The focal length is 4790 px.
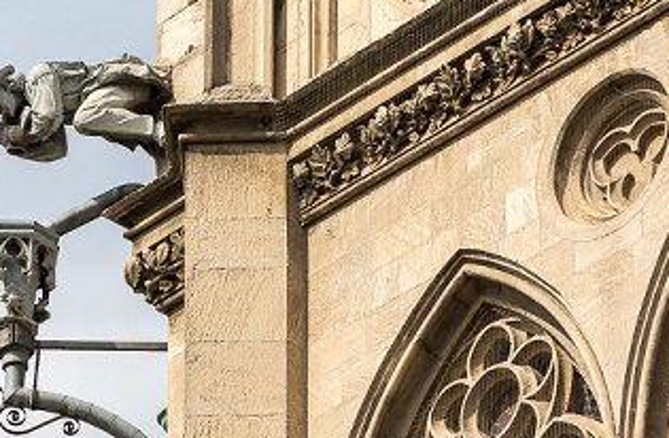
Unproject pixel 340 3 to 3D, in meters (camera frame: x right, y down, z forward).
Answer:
(0.04, -1.25, 27.71)

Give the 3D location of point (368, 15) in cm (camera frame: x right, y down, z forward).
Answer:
(19, -116, 2739)

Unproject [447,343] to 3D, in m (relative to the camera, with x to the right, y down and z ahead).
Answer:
(0.61, 0.68, 26.18)

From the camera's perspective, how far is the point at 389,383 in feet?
85.8

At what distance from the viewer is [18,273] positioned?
28632 mm

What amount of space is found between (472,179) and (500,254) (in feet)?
1.93

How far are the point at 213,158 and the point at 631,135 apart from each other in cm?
292

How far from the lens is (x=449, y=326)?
26.2m

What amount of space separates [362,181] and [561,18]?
1.65m

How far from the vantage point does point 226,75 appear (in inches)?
1095

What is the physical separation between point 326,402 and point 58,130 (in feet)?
10.2

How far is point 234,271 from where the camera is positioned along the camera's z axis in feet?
88.9

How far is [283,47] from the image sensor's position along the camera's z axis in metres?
27.8

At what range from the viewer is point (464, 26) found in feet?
86.9

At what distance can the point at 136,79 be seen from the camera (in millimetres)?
28410

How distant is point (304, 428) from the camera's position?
2652cm

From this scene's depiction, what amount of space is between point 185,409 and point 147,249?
1.54 meters

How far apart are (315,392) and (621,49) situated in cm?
264
